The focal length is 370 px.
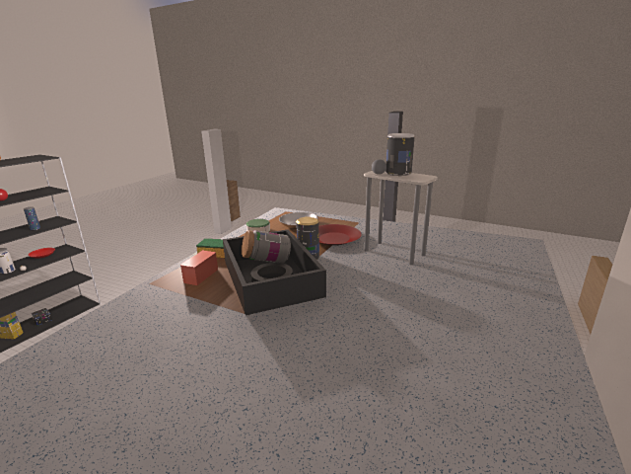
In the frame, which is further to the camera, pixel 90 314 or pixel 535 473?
pixel 90 314

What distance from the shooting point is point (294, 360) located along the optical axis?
69.1 cm

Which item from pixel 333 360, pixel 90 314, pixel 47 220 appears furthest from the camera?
pixel 47 220

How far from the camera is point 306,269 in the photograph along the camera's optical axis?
0.985 metres

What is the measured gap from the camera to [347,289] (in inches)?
36.72

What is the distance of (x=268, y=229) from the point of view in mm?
1310

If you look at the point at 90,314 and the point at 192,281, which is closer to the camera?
the point at 90,314

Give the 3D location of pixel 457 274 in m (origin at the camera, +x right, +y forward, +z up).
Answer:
(0.390, 1.001, -0.101)

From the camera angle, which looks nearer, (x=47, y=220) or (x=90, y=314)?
(x=90, y=314)

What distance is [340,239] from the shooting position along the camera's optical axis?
1.235 meters

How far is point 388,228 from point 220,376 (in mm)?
855

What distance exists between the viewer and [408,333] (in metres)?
0.763

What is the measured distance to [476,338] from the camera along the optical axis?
74.4 centimetres

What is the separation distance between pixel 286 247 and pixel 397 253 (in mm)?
368

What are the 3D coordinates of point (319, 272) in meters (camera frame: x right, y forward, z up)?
(0.010, 0.867, -0.083)

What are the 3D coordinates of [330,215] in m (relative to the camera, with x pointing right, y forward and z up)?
(0.062, 1.482, 0.086)

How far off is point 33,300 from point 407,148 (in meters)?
2.388

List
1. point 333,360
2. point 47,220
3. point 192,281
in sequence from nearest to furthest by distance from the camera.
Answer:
1. point 333,360
2. point 192,281
3. point 47,220

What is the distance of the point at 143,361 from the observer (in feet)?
2.282

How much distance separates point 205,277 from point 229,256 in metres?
0.100

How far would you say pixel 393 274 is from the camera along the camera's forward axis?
39.67 inches

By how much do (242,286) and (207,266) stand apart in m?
0.231

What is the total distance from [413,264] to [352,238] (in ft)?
0.802
